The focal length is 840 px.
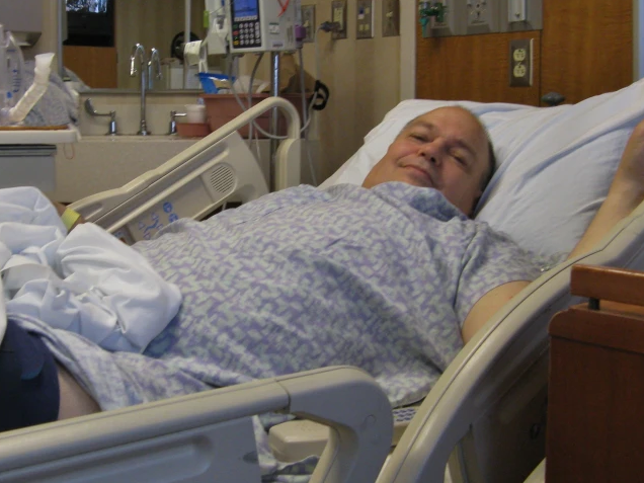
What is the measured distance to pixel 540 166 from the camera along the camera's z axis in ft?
6.22

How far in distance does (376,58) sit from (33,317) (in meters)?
2.43

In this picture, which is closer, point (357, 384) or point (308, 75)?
point (357, 384)

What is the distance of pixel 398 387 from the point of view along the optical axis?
1362 mm

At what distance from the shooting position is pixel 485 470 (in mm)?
1105

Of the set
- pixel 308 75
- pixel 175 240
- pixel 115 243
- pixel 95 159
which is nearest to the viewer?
pixel 115 243

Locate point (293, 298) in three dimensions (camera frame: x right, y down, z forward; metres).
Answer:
(-0.05, 0.09, 1.34)

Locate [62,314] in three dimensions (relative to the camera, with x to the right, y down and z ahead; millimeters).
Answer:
(-372, 104, 1196)

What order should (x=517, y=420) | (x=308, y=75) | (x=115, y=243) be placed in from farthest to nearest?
(x=308, y=75), (x=115, y=243), (x=517, y=420)

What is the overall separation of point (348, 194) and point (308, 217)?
0.20 meters

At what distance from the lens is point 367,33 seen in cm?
340

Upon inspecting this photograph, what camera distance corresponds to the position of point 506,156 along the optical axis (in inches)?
79.1

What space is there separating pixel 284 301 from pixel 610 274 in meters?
0.59

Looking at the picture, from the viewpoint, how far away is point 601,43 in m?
2.43

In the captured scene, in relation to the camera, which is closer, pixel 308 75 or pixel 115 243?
pixel 115 243

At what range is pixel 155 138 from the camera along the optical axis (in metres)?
3.50

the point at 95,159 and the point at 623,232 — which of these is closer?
the point at 623,232

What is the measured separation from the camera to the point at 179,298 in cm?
132

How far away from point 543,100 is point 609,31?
26cm

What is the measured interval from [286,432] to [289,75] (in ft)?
9.29

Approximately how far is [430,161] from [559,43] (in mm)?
984

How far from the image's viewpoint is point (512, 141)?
2044 mm

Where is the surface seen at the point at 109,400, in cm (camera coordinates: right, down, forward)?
(-28, 21, 110)
